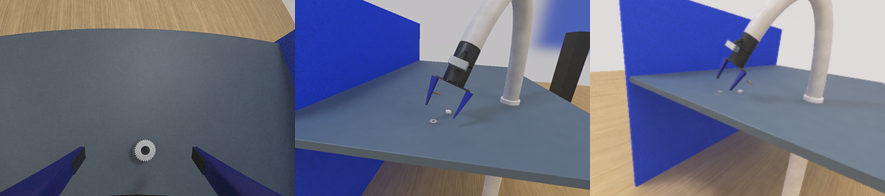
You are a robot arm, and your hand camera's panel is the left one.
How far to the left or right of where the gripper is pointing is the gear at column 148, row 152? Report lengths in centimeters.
Right 1.1 centimeters
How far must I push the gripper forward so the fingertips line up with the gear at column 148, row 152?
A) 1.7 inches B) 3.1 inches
A) 1.7 inches
